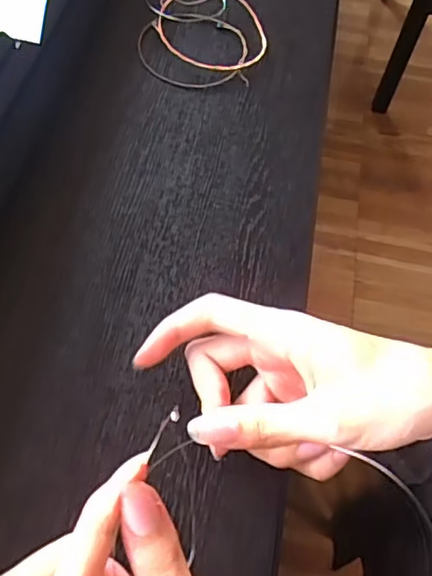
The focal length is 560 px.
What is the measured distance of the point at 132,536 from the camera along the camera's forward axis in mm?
221

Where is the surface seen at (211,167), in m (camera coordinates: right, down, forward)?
(-0.004, -0.085, 0.388)

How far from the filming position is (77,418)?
31.0cm

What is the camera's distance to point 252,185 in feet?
1.28

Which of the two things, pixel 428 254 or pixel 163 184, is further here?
pixel 428 254

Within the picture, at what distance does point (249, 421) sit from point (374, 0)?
1.68 m

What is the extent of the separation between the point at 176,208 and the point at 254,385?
12.6cm

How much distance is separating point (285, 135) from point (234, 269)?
12.3 centimetres

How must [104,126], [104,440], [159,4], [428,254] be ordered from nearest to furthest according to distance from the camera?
[104,440] → [104,126] → [159,4] → [428,254]

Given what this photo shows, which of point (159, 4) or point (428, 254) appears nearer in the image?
point (159, 4)

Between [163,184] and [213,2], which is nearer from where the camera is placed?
[163,184]

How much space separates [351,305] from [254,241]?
0.83 meters

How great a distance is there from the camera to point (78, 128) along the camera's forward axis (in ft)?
1.20

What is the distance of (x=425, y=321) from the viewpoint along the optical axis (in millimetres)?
1155

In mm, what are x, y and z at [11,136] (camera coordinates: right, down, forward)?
(-129, -95, 341)

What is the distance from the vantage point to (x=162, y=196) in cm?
37.0

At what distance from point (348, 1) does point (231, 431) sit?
66.16 inches

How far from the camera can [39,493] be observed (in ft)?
0.96

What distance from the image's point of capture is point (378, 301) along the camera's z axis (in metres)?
1.16

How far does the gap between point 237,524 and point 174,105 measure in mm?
271

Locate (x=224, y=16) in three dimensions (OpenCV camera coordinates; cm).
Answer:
(0.7, -22.6, 43.9)

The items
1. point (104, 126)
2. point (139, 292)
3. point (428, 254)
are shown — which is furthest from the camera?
point (428, 254)

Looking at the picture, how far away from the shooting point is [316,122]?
42.6 cm
